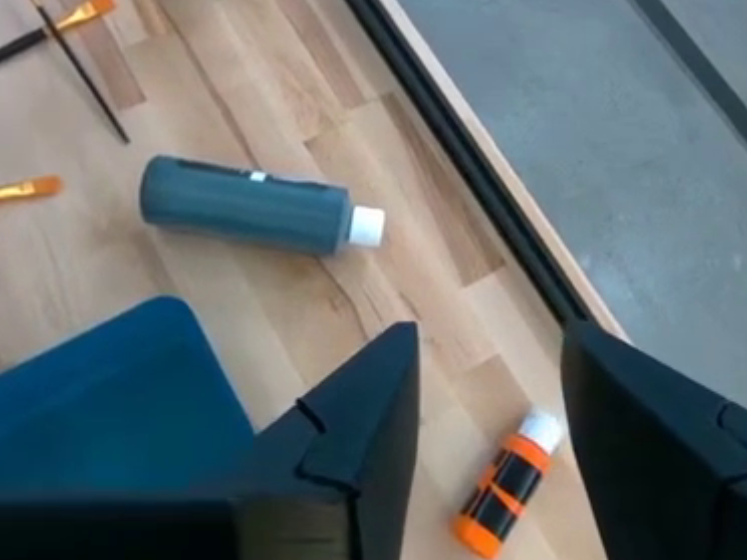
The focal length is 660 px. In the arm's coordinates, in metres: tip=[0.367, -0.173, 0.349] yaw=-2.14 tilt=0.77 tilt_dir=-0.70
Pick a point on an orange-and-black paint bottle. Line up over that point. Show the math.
Orange-and-black paint bottle: at (492, 510)
Going straight down, the gripper lands at: (387, 478)
Offset right in the picture ~ 0.066 m
Offset up in the picture ~ -0.020 m
Picture right, in the arm's axes = (cos(yaw), sin(yaw)) = (cos(-2.14), sin(-2.14)) = (-0.539, -0.842)
Picture up, in the arm's axes = (-sin(yaw), cos(yaw)) = (0.842, -0.539)
Move = offset right * picture right + offset up * picture up = 0.066 * (-0.539, -0.842) + (-0.020) * (0.842, -0.539) = (-0.052, -0.045) m
Target = tip + move = (0.367, -0.173) + (-0.052, -0.045) = (0.315, -0.218) m
Distance to move = sqrt((-0.052)**2 + (-0.045)**2) = 0.069 m
Lined up to begin with (within 0.02 m)? 0.069 >= 0.02, so no
